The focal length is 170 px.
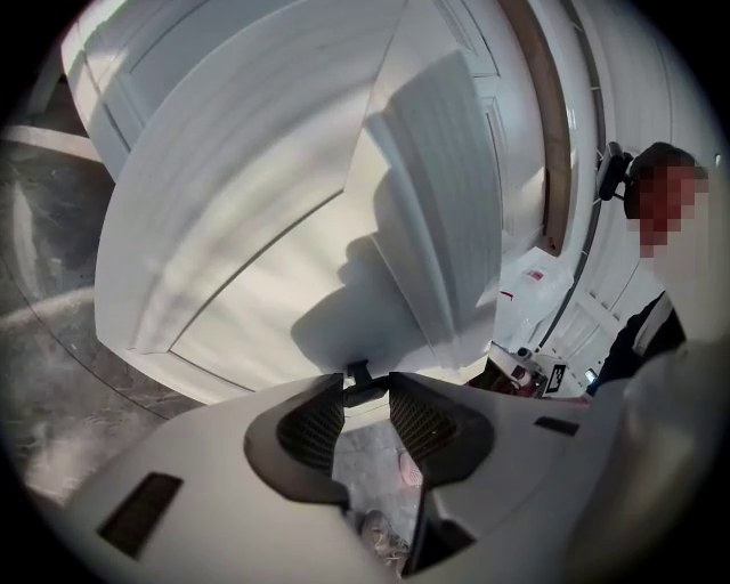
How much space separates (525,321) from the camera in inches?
26.53

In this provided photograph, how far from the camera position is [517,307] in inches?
27.54

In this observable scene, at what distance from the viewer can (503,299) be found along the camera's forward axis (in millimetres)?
749

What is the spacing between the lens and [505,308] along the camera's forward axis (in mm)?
713
